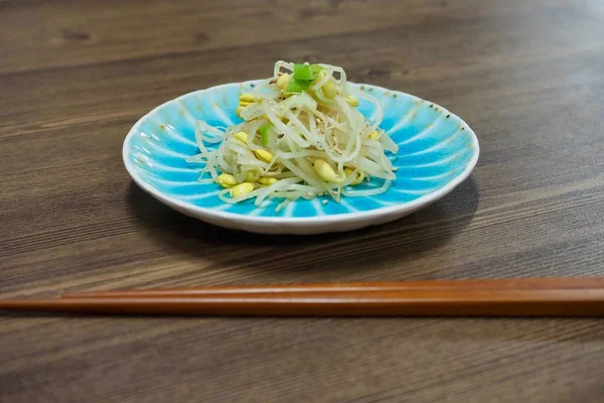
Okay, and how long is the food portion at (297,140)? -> I make the food portion at (297,140) about 8.7 cm.
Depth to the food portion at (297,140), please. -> Approximately 39.8 cm.
